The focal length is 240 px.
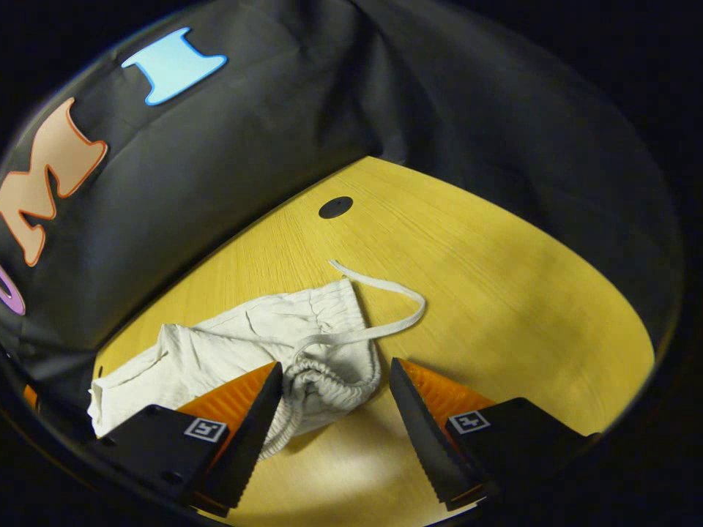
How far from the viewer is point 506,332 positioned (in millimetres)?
139

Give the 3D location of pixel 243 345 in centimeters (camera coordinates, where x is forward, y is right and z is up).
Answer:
(19.1, -10.0, -8.7)

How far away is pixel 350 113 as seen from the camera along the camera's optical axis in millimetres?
362

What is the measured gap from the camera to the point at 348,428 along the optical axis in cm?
12.7

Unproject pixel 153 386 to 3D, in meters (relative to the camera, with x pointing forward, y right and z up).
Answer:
(0.183, -0.259, -0.187)

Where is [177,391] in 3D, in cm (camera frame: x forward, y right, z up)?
(17.3, -19.5, -16.8)

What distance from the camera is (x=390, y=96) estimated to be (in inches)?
14.67

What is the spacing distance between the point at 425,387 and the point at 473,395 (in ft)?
0.09

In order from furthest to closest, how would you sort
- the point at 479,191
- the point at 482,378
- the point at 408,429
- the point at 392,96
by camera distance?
the point at 479,191, the point at 392,96, the point at 482,378, the point at 408,429

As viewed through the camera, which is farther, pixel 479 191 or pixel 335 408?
pixel 479 191

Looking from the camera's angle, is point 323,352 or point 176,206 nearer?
point 323,352

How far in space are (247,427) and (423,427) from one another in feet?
0.24

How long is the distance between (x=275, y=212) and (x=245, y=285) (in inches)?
7.29

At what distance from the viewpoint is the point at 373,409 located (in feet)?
0.44

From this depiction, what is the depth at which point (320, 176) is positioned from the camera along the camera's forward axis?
420 mm

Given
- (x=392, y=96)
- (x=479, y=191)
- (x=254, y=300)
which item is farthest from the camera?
(x=479, y=191)

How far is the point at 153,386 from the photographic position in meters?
0.18

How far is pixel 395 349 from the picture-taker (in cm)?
16.3

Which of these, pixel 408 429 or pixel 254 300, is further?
pixel 254 300

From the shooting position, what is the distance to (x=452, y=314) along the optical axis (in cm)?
16.7

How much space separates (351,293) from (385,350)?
6.4 centimetres

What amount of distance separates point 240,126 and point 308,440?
18.17 inches

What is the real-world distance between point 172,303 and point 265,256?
0.23 metres
